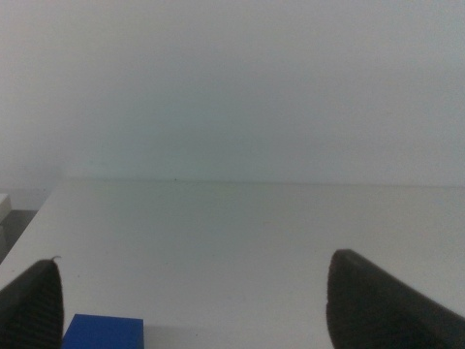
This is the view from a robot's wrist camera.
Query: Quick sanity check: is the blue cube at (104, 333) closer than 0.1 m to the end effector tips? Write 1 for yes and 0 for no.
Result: 0
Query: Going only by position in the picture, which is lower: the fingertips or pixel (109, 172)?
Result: the fingertips
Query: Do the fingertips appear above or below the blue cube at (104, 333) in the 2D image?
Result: above
